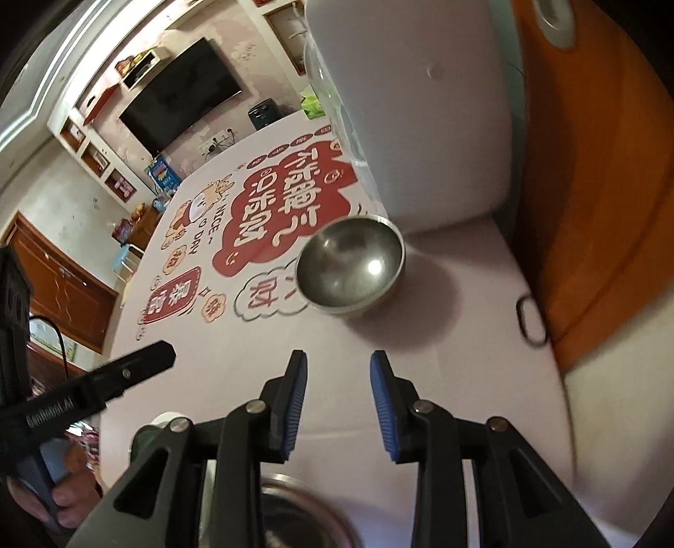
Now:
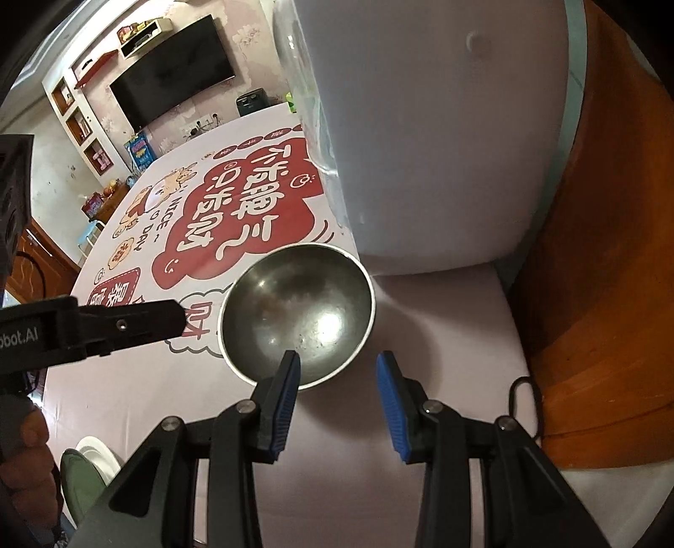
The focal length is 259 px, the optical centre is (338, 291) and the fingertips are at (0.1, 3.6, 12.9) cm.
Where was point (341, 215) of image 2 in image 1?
[374, 192]
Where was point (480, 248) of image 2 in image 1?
[478, 202]
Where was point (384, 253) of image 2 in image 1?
[408, 216]
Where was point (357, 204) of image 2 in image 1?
[384, 182]
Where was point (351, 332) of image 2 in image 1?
[391, 270]
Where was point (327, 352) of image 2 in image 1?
[374, 286]
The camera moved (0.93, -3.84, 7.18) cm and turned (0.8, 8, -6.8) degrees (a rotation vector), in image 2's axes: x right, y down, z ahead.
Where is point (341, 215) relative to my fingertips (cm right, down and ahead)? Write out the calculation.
Match in image 1: (374, 192)
Lens distortion: too large to triangulate
Estimated depth: about 16.2 cm
Right of the camera = (x - centre x) * depth / focal length = (341 - 338) * 16.2 / 259 = 0.2 cm
Down from the camera = (y - centre y) * depth / focal length = (215 - 291) * 16.2 / 259 = -4.8 cm
Offset = (right, down, depth) - fingertips = (0.2, -4.8, 16.2) - (0.1, 3.6, 12.9) = (0.1, -8.4, 3.3) cm
Is that point where the fingertips would close? no
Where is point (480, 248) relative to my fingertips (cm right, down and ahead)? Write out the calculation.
Match in image 1: (478, 202)
Lens distortion: too large to triangulate
Estimated depth: about 17.5 cm
Right of the camera: about 10.9 cm
Down from the camera: about -3.2 cm
Offset = (right, down, depth) - fingertips = (10.9, -3.2, 17.5) - (0.1, 3.6, 12.9) = (10.8, -6.8, 4.6) cm
Is that point where the fingertips would close? no
